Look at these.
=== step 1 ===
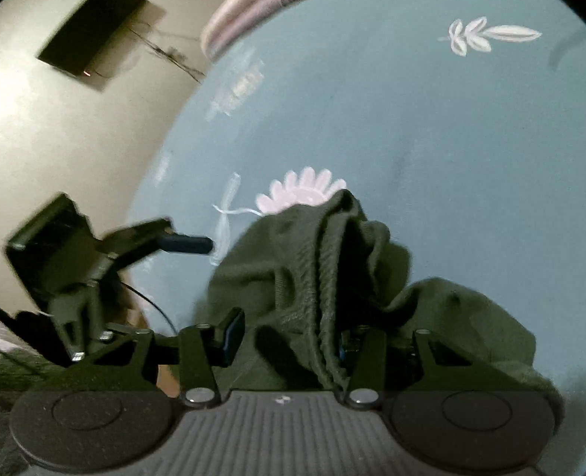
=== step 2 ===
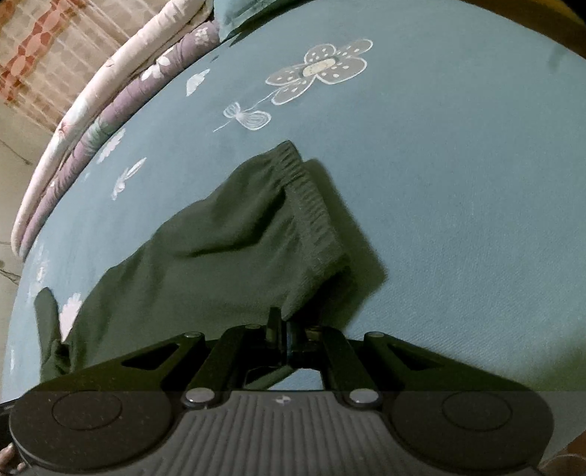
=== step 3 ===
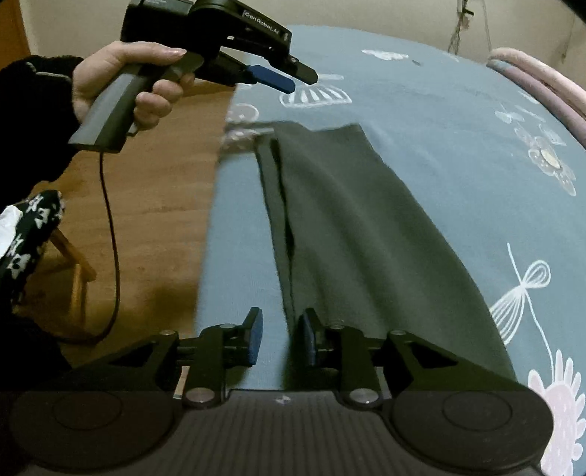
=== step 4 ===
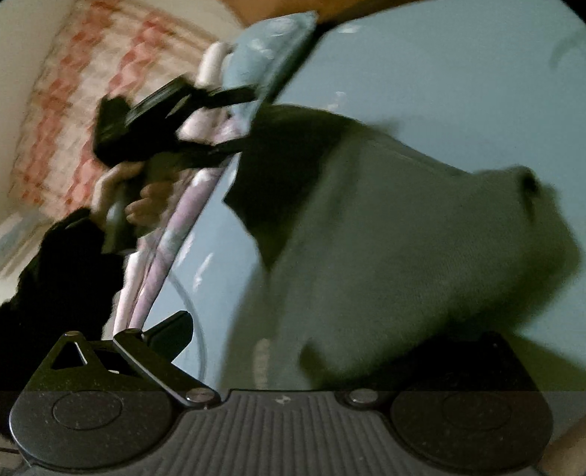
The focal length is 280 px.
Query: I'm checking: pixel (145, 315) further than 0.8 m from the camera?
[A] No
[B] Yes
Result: B
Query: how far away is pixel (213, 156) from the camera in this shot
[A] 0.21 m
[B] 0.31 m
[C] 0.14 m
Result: B
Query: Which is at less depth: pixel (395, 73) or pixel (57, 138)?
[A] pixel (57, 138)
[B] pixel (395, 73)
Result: B
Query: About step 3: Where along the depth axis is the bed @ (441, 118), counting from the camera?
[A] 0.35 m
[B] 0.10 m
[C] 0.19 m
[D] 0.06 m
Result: A
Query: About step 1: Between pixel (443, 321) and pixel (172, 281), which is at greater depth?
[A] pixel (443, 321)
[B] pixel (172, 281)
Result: B
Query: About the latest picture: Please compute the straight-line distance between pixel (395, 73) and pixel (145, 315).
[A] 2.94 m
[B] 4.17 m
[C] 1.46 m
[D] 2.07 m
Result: C
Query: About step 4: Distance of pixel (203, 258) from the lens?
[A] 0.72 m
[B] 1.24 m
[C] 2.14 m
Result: A
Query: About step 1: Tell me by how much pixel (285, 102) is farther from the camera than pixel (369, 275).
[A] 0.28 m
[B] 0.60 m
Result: A
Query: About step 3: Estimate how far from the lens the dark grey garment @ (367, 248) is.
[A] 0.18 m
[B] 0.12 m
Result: A
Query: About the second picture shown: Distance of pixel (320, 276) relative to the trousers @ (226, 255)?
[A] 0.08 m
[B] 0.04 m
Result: A
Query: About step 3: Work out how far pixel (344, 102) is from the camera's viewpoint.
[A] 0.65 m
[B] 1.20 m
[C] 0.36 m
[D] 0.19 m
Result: C
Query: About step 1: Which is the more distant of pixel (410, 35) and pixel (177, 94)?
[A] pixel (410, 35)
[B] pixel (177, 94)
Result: B
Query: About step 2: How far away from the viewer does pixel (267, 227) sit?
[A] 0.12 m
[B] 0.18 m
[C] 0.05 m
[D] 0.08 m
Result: B
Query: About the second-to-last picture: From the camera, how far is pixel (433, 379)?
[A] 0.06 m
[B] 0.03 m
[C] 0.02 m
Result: A
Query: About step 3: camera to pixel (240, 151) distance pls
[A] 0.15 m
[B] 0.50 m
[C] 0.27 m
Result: C
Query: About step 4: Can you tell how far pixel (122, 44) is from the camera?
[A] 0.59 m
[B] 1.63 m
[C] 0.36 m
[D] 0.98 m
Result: B
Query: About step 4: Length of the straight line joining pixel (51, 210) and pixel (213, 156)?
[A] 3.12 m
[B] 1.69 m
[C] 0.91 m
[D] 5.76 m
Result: A
